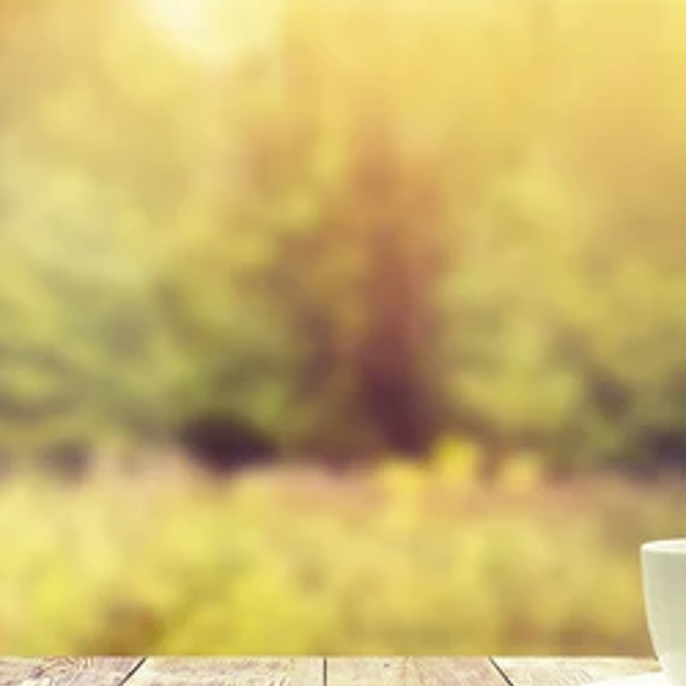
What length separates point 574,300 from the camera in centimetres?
296

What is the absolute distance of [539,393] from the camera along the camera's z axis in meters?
2.97

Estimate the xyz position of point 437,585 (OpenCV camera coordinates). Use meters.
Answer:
(0.15, 0.38, 2.98)

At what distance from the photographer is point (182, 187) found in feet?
9.76

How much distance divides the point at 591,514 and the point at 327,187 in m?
0.66

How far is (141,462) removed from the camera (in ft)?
9.75

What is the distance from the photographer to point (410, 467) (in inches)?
117

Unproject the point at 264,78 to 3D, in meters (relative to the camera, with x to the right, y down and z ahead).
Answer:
(-0.12, -0.42, 2.98)

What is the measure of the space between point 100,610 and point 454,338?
27.8 inches

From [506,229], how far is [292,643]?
740mm

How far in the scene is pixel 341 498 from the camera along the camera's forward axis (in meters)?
2.98

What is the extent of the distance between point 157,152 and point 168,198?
8cm

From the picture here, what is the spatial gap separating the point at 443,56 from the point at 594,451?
666 millimetres

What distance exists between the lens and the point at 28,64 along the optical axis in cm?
298

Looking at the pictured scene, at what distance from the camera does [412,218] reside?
2.97 meters

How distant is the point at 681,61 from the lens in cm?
295

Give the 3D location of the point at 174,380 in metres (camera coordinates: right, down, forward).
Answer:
(-0.27, 0.06, 2.99)

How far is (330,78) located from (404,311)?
1.27 feet
